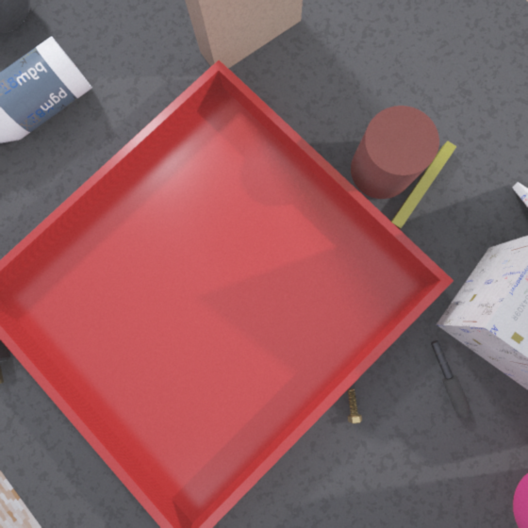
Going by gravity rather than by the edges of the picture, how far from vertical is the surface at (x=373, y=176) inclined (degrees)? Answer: 0
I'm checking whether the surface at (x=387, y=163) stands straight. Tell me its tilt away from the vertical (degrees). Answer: 90
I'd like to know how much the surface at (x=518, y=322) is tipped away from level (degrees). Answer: 0
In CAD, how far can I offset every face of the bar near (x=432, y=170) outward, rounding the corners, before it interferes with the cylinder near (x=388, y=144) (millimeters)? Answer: 5
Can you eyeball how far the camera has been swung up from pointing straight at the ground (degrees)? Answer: 8
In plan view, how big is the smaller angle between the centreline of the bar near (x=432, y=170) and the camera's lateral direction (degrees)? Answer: 55
